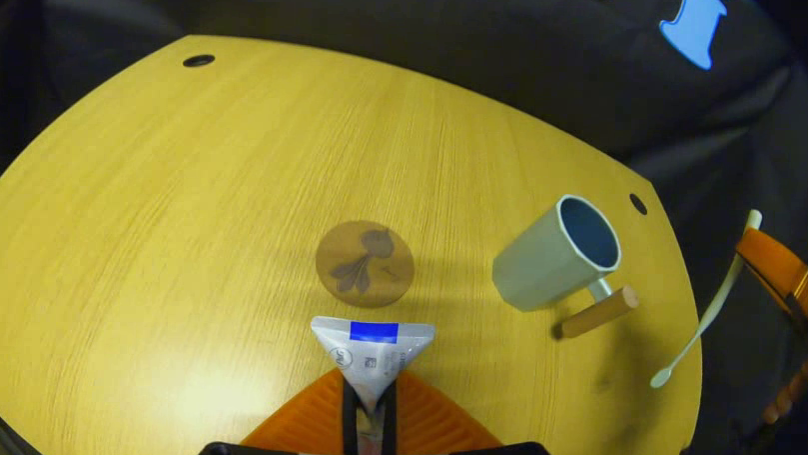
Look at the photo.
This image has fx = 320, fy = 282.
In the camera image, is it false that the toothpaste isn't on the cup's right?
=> no
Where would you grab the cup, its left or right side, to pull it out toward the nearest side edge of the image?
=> right
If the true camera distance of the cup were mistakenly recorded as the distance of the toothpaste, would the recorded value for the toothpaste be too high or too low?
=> too high
